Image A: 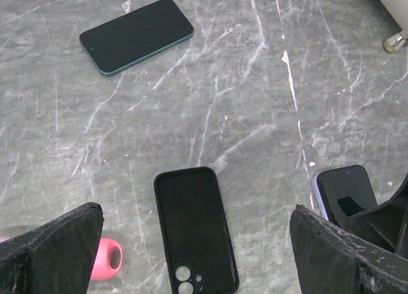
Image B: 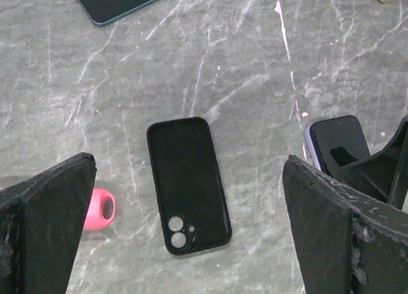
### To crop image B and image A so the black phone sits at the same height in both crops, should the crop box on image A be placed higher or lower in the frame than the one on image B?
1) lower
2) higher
1)

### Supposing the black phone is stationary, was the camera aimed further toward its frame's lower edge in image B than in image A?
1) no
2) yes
2)

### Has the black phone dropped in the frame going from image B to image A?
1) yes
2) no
1)

